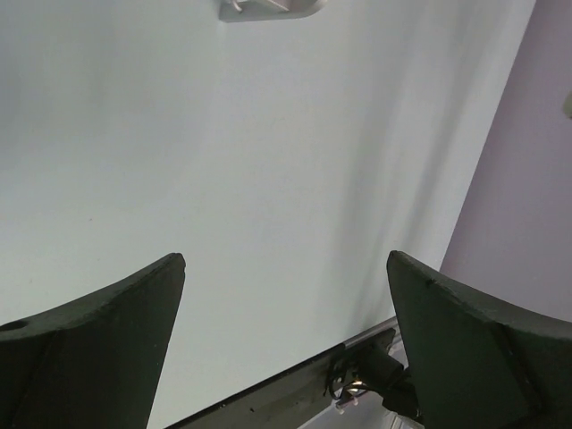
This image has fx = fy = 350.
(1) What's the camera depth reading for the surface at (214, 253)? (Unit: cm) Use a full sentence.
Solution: The z-distance from the camera to the surface at (214, 253) is 29.9 centimeters.
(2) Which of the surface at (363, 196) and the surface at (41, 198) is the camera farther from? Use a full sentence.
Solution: Depth comparison of the surface at (363, 196) and the surface at (41, 198): the farther is the surface at (363, 196).
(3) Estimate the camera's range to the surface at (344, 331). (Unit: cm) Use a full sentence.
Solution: The distance between the lens and the surface at (344, 331) is 53.5 centimeters.
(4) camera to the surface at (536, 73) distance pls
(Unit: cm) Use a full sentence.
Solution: The camera is separated from the surface at (536, 73) by 66.7 centimeters.
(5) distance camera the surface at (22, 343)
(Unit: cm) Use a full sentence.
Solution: The depth of the surface at (22, 343) is 6.4 centimeters.
